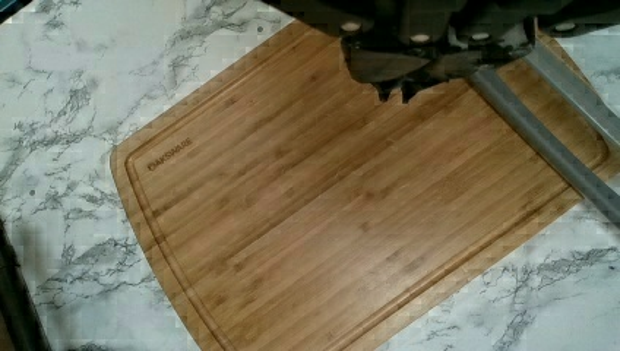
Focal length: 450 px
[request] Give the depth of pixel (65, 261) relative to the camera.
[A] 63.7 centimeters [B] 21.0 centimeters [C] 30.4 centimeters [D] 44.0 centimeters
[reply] [D]
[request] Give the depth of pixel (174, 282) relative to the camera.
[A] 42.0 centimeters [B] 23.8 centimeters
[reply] [A]
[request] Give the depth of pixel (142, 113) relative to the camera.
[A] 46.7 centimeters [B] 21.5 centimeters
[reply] [A]
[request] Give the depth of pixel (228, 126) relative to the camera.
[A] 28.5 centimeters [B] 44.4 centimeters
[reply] [B]
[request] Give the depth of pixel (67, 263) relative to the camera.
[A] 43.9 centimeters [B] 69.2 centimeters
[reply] [A]
